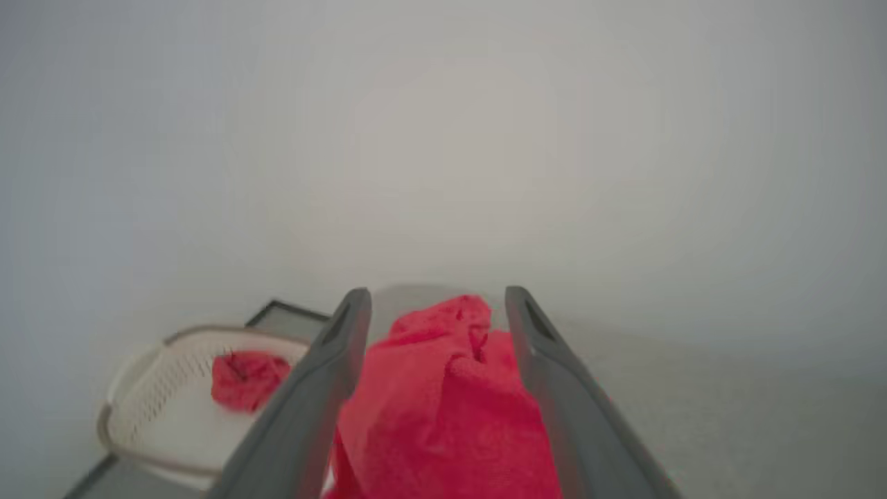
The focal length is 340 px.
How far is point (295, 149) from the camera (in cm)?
61.9
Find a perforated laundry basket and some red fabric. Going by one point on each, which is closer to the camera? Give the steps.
Perforated laundry basket: pixel (168, 428), depth ≈ 53.6 cm
Red fabric: pixel (251, 373), depth ≈ 61.2 cm
Compare the depths: 53.6 < 61.2
Closer: perforated laundry basket
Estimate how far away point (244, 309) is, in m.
0.77
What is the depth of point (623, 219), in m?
0.51
